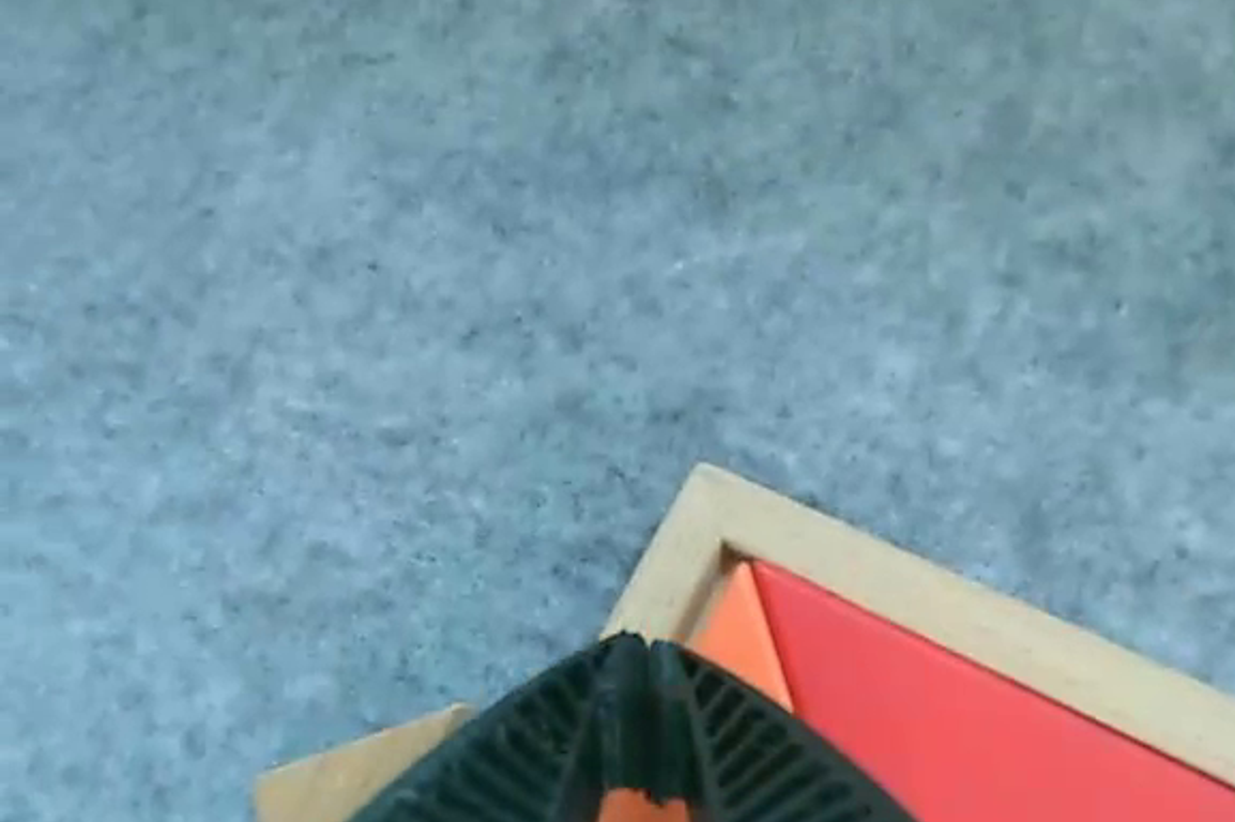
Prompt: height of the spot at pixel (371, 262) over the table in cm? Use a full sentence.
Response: Relative to the table, the height of the spot at pixel (371, 262) is 0.0 cm.

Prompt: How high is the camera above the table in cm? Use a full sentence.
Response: The camera is 13.5 cm above the table.

